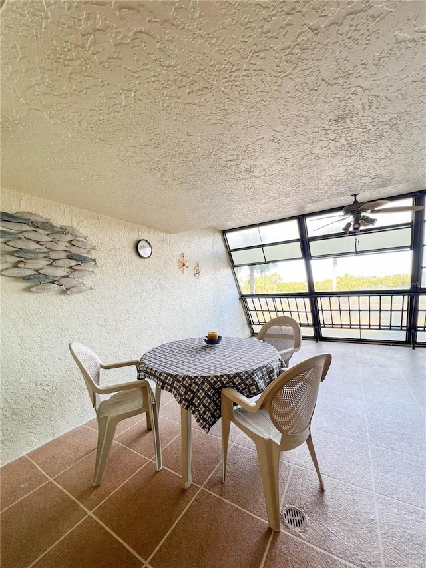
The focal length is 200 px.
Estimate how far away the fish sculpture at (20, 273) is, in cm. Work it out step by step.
Edges: (0, 272), (36, 272)
Real size ≈ 29.3 cm
Apparent size = 36 − 0 = 36 px
Depth = focal length × real size / apparent size = 200 × 29.3 / 36 = 162.8 cm
